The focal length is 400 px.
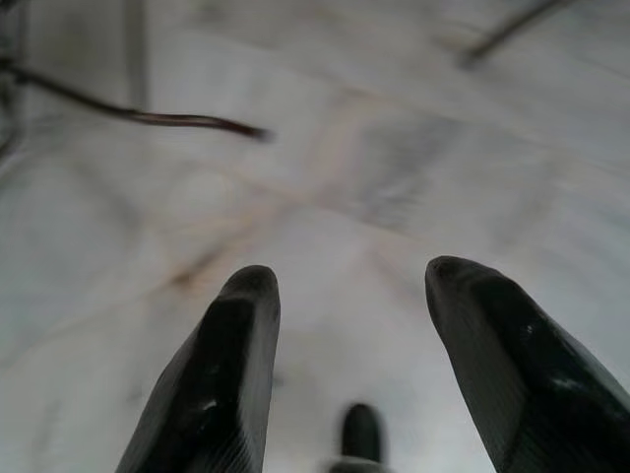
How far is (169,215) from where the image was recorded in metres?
0.817

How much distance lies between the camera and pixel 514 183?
0.791 meters

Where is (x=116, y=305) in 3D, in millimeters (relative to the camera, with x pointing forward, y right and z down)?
(794, -399, 141)

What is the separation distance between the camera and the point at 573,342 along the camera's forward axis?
6.8 centimetres

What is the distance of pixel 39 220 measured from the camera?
0.860 m

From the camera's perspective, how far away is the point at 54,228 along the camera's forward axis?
85.0 cm

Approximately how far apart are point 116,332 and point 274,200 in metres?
0.405

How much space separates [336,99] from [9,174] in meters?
0.756

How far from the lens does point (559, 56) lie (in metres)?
0.820

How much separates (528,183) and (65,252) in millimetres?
960

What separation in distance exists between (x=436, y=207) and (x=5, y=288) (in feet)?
2.985

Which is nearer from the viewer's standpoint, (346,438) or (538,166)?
(346,438)

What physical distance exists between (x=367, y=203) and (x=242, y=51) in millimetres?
450

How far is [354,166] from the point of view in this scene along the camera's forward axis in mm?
802

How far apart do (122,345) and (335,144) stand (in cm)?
57.9

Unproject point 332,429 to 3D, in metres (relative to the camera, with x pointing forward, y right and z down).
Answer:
(0.639, 0.025, 0.310)

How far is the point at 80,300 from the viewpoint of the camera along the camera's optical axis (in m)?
0.809

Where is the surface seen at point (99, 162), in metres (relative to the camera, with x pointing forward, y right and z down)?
(0.870, -0.475, -0.161)

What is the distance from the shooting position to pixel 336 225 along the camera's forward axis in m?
0.780

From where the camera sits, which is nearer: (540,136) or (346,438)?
(346,438)

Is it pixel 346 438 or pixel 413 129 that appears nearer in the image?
pixel 346 438
